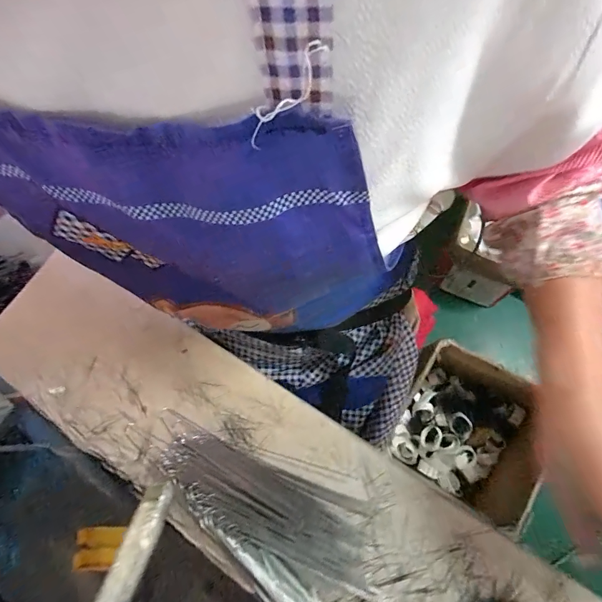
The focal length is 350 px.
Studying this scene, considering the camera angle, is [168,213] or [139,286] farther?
[139,286]

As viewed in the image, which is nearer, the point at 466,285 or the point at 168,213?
the point at 168,213

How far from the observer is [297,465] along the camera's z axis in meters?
0.33

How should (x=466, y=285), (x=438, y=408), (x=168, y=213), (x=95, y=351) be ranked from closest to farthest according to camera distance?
(x=168, y=213) < (x=95, y=351) < (x=438, y=408) < (x=466, y=285)

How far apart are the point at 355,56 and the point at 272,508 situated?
33.4 centimetres

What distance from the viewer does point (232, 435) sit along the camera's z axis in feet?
1.15

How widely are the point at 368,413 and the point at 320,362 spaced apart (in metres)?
0.10

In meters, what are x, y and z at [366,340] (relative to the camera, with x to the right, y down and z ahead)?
(0.079, 0.047, 0.407)

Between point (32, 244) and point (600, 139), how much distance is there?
0.94 m

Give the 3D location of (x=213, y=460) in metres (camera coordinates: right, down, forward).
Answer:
(-0.082, 0.152, 0.333)

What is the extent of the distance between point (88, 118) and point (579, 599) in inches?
18.34

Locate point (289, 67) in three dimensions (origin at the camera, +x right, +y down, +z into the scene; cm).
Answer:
(-0.4, -8.6, 13.3)

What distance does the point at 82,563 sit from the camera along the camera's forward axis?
290 millimetres

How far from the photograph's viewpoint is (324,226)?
0.19 metres

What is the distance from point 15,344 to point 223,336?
235 mm

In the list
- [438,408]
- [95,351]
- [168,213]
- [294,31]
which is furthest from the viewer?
[438,408]

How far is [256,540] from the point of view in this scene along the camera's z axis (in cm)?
29.7

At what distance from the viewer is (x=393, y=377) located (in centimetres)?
41.7

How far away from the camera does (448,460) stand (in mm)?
807

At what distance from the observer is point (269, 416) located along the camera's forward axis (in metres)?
0.35

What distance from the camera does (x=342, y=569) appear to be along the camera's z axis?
0.29 metres

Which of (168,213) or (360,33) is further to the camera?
(168,213)
